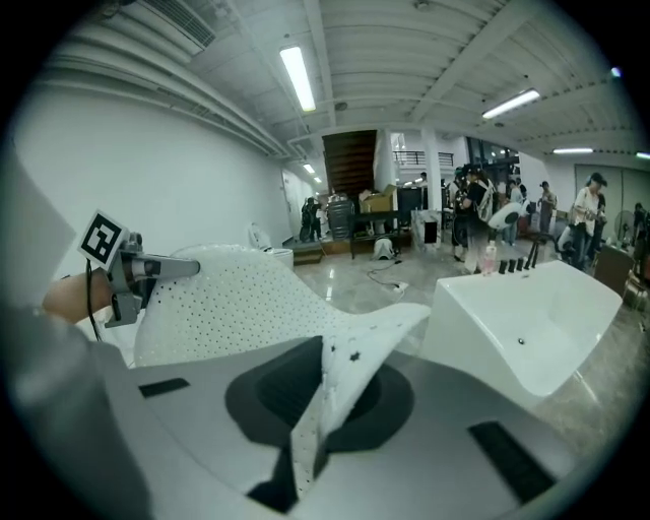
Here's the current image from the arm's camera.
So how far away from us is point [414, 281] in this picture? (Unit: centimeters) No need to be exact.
About 184 centimeters.
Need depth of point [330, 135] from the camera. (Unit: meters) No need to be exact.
About 2.86 meters.
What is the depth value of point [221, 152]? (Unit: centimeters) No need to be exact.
About 173 centimeters.
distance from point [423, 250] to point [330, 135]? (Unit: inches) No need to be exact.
About 126 inches.
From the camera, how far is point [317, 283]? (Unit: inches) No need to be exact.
About 88 inches.
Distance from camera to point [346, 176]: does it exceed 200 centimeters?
Yes.
